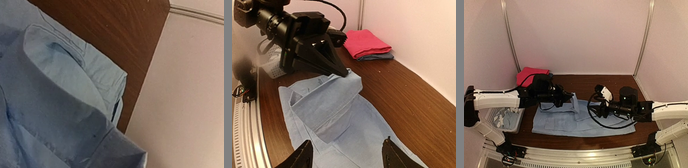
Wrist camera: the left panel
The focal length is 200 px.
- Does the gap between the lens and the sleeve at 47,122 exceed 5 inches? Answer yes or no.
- yes
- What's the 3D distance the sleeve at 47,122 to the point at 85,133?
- 1.6 inches
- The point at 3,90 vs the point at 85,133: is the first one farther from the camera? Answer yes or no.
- yes
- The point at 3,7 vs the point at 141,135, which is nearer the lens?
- the point at 3,7
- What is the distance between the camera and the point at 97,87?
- 16.2 inches
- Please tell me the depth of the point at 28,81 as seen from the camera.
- 7.0 inches
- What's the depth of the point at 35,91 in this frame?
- 6.7 inches
